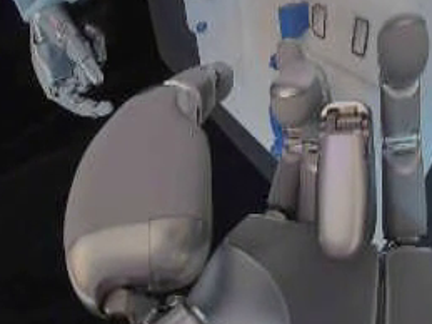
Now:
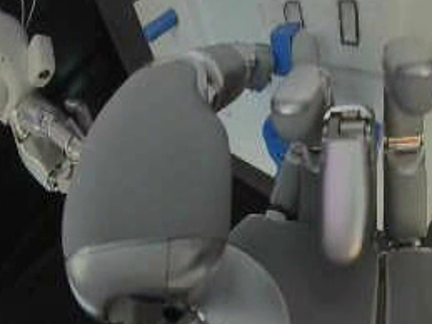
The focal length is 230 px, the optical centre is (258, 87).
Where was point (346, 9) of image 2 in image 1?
[360, 26]
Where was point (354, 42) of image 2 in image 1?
[361, 53]
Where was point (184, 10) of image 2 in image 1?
out of view
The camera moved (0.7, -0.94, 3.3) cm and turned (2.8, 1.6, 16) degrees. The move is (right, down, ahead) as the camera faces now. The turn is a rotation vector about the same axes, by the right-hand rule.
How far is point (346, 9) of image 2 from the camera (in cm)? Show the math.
In image 1: (360, 26)
Lens distortion: too large to triangulate
Depth ≈ 11.6 cm
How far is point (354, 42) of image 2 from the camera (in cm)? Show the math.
In image 1: (361, 53)
Lens distortion: too large to triangulate
Depth ≈ 12.2 cm
